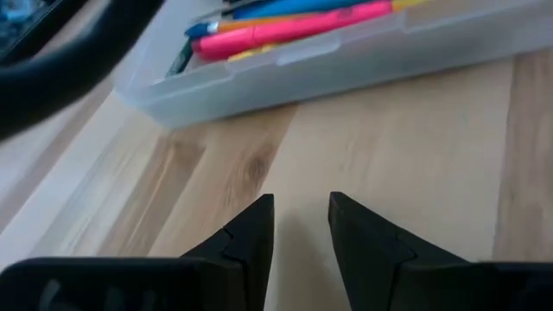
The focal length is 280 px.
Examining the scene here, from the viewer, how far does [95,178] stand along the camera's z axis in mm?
175

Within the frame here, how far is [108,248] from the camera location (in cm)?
14.3

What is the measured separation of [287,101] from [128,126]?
11.7 cm

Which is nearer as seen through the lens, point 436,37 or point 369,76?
point 436,37

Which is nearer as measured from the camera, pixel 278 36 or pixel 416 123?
pixel 416 123

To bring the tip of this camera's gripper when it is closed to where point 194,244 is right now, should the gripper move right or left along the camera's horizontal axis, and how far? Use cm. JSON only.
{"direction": "left", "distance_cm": 4.8}

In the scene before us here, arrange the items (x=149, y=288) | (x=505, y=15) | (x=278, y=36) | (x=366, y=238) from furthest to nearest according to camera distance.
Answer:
(x=278, y=36), (x=505, y=15), (x=366, y=238), (x=149, y=288)

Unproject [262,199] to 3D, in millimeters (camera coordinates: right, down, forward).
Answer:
(-6, 14, 97)

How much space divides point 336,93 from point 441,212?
2.71 inches

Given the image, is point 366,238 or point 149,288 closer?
point 149,288

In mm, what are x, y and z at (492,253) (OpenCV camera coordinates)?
(65, 29, 84)

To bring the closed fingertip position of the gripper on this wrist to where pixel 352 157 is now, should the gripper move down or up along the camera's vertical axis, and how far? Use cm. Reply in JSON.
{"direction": "up", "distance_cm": 1.9}

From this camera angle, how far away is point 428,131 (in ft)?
0.355

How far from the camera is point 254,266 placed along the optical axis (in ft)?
0.211

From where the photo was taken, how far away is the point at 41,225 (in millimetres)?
173

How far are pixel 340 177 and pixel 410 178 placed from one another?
26 millimetres

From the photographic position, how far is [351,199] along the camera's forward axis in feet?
0.320

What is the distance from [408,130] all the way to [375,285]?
6.7cm

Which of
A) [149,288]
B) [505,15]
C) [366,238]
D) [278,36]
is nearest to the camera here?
[149,288]

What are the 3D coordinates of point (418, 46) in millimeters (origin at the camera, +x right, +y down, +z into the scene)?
(54, -44, 108)

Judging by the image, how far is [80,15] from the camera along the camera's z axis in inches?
14.33

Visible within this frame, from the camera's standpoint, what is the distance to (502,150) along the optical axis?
95 millimetres

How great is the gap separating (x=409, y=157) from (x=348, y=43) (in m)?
0.050

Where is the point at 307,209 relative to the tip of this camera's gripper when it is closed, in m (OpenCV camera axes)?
(0.001, 0.002, 0.003)

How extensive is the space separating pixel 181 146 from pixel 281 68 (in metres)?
0.075

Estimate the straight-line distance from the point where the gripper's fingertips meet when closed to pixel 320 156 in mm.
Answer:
24

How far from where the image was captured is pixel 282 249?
109mm
